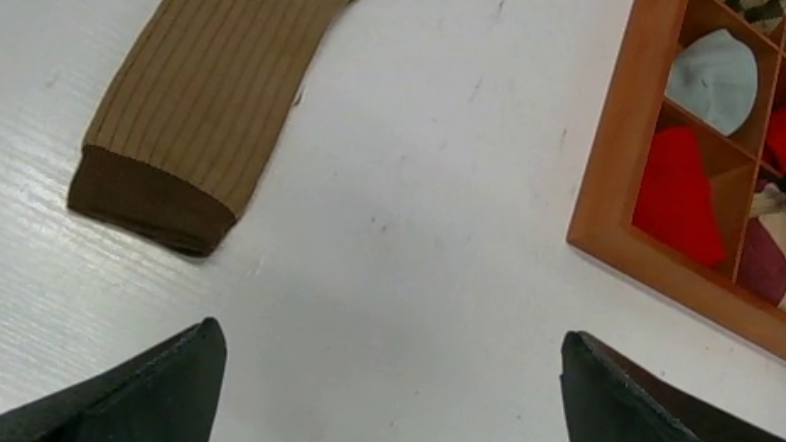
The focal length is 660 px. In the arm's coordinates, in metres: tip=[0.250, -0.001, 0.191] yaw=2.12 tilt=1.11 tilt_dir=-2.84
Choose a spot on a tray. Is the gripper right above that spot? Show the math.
Tray: at (623, 176)
Where the gripper would land: (237, 357)
Gap right in the picture ≈ 0.196 m
Gap up in the picture ≈ 0.104 m
Picture right, in the arm's axes = (cos(yaw), sin(yaw)) = (cos(2.12), sin(2.12)) = (-0.522, 0.853)
Picture up, in the arm's axes = (-sin(yaw), cos(yaw)) = (-0.853, -0.522)
Move = gap right × picture right + gap up × picture up = 0.196 × (-0.522, 0.853) + 0.104 × (-0.853, -0.522) = (-0.191, 0.113) m
Target = tip + move = (0.250, -0.001) + (-0.191, 0.113) = (0.059, 0.112) m
Distance to move = √((-0.191)² + 0.113²) = 0.222 m
Lined up (within 0.02 m)? 0.222 ≥ 0.02, so no
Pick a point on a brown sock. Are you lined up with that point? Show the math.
Brown sock: at (258, 24)
Where the gripper would land: (237, 357)
Gap right in the picture ≈ -0.002 m
Gap up in the picture ≈ 0.164 m
Picture right, in the arm's axes = (cos(yaw), sin(yaw)) = (cos(2.12), sin(2.12)) = (-0.522, 0.853)
Picture up, in the arm's axes = (-sin(yaw), cos(yaw)) = (-0.853, -0.522)
Move = gap right × picture right + gap up × picture up = -0.002 × (-0.522, 0.853) + 0.164 × (-0.853, -0.522) = (-0.139, -0.087) m
Target = tip + move = (0.250, -0.001) + (-0.139, -0.087) = (0.111, -0.088) m
Distance to move = √((-0.139)² + (-0.087)²) = 0.164 m
Lined up (within 0.02 m)? 0.164 ≥ 0.02, so no
